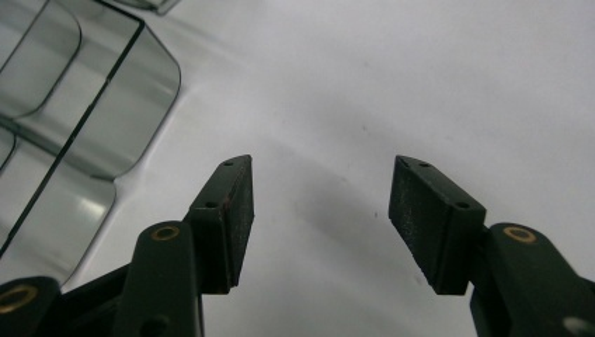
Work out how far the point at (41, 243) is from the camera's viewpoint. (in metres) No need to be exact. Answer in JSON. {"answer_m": 0.12}
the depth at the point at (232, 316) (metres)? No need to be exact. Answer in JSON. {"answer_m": 0.14}
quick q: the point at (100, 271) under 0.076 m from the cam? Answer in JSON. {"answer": false}
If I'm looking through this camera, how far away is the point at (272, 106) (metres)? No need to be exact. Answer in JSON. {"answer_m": 0.15}
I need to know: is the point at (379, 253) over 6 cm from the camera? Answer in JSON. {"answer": true}
